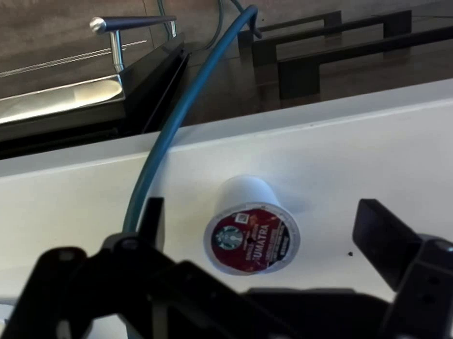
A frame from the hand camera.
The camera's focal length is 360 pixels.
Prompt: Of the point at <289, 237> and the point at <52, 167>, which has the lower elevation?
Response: the point at <52, 167>

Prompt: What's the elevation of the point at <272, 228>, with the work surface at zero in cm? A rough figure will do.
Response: ~5 cm

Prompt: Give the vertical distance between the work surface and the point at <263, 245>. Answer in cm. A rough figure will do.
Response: ~5 cm

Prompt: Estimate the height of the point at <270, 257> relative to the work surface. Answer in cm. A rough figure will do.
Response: ~5 cm

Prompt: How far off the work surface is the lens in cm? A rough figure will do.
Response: ~20 cm

